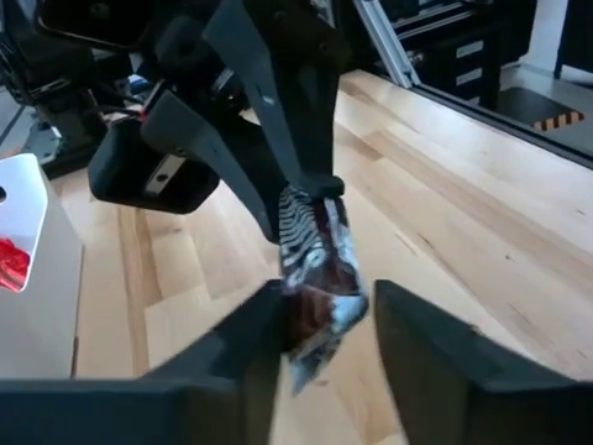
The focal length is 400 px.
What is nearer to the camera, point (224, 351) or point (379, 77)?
point (224, 351)

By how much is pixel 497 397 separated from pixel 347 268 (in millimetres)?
48

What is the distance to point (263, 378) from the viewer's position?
7.5 centimetres

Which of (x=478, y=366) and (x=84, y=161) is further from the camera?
(x=84, y=161)

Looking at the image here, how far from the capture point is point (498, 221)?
25.8cm

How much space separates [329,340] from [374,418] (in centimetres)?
11.2

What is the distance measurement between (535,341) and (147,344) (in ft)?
0.687

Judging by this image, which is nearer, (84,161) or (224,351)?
(224,351)

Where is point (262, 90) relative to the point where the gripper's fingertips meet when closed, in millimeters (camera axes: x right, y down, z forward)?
(-21, -65, 28)

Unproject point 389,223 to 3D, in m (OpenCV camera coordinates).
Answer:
(0.065, 0.000, 0.279)

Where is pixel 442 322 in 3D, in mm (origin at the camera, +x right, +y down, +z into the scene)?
(29, 20, 79)

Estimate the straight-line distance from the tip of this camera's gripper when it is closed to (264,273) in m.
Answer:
0.158

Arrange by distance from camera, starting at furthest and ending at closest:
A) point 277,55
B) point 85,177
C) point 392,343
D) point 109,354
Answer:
1. point 85,177
2. point 109,354
3. point 277,55
4. point 392,343

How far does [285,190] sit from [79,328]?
20.0 centimetres

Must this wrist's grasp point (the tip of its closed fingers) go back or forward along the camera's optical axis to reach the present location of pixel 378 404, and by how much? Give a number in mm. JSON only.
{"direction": "forward", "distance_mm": 72}

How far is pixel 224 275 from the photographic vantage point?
27.3 cm

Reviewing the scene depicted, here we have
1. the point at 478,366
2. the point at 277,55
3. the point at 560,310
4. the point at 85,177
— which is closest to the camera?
the point at 478,366

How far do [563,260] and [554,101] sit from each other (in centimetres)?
220.0

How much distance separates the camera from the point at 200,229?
0.320m

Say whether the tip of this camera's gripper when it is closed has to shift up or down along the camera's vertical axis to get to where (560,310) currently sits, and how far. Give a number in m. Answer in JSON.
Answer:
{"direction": "down", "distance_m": 0.024}

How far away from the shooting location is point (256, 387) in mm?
68

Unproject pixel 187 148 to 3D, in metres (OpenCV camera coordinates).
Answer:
(-0.045, -0.030, 0.165)

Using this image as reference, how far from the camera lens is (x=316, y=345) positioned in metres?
0.089

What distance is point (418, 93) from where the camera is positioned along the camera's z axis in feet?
1.432

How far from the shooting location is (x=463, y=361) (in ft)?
0.207

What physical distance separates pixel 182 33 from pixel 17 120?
13.946 feet

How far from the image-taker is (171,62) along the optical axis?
6.62 inches
